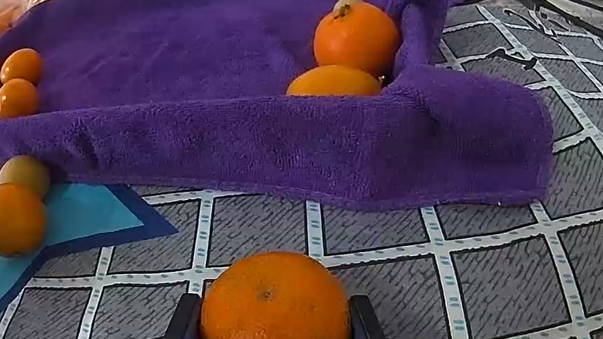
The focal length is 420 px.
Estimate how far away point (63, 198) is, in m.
0.190
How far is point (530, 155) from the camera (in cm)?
13.5
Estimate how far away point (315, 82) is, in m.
0.166
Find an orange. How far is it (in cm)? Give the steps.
Location: (275, 318)
Opposite edges: (200, 325), (349, 325)
Size in the image = 349 - 200 = 149 px
Physical size: about 3.8 cm
Depth = focal length * physical size / size in the image = 420 * 3.8 / 149 = 10.7 cm
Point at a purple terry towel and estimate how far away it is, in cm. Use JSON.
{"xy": [169, 70], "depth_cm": 24.4}
